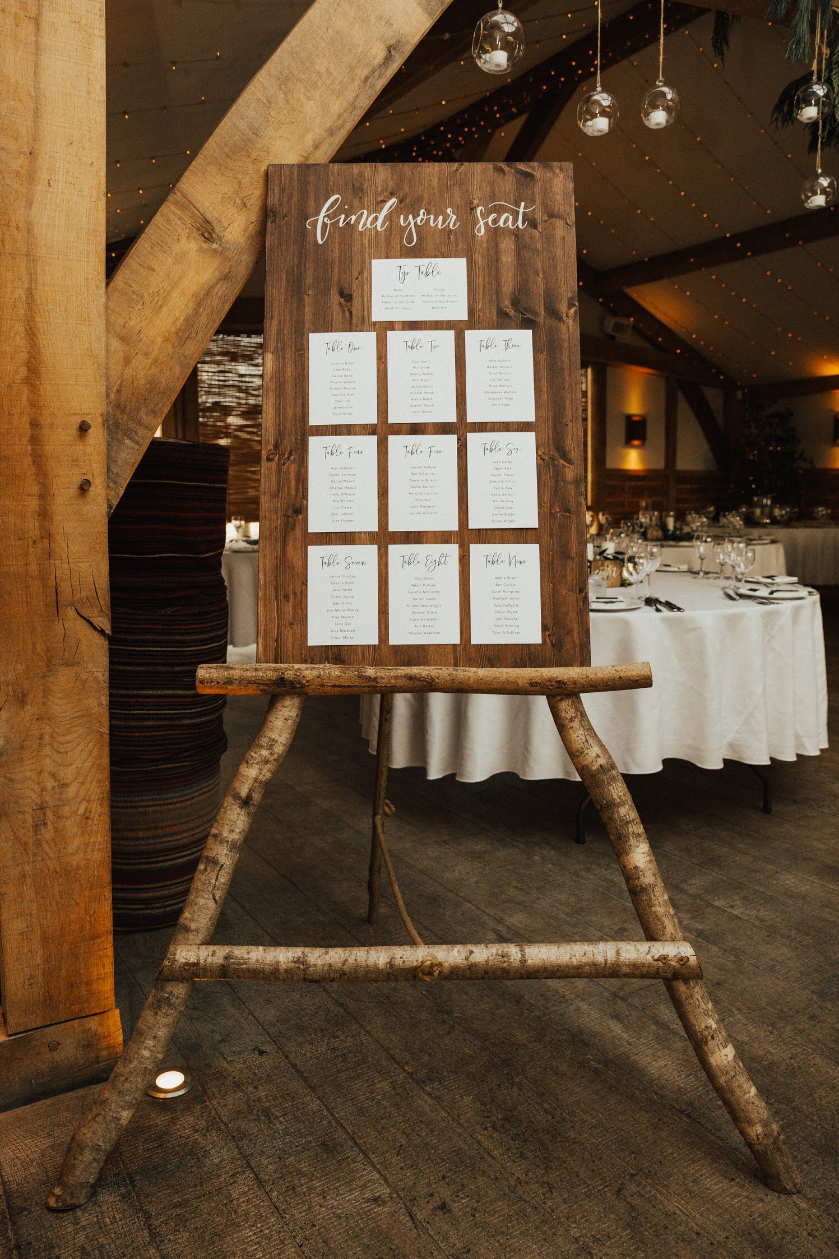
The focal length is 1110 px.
| depth to the wooden seating chart sign near (420, 417) | 5.6 ft |
| depth to the easel crossbar near (438, 963) | 5.2 ft |
| depth to the white card near (424, 595) | 5.6 ft |
